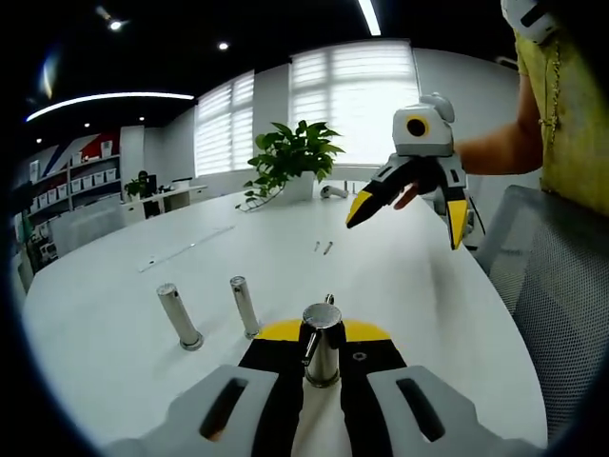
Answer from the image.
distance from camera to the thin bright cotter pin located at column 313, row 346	9.0 cm
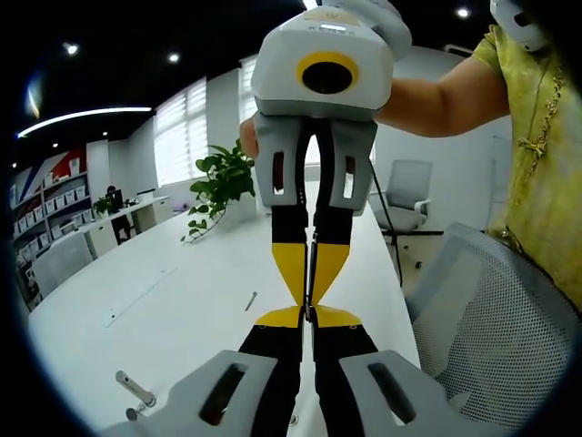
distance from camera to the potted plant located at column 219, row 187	69.6 cm
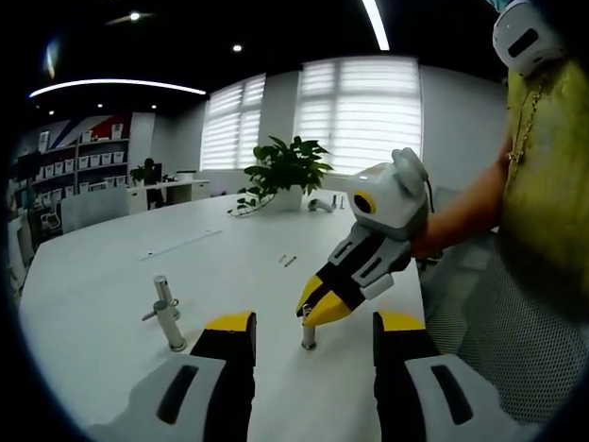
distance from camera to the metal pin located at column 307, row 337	19.7 cm
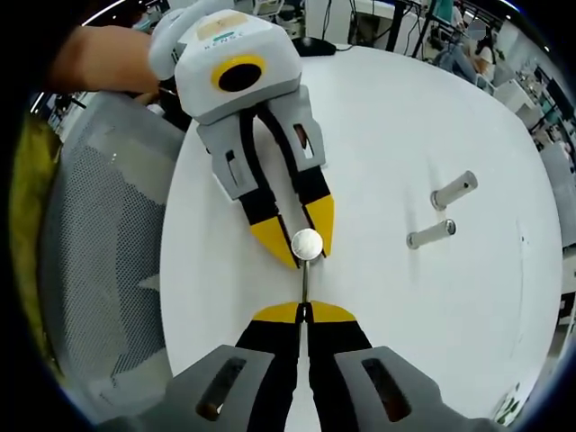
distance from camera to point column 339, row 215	18.6 cm
